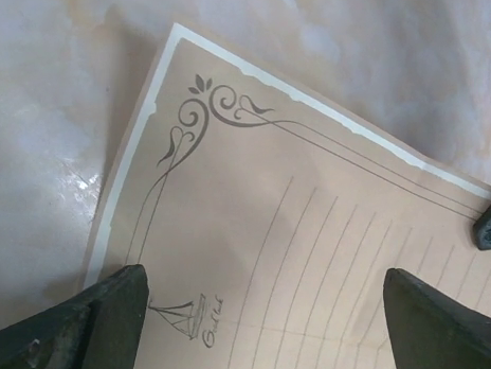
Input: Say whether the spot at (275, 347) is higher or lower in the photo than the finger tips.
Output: lower
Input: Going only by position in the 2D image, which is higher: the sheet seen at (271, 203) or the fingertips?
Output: the sheet seen at (271, 203)
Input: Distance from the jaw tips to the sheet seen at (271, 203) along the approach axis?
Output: 41mm
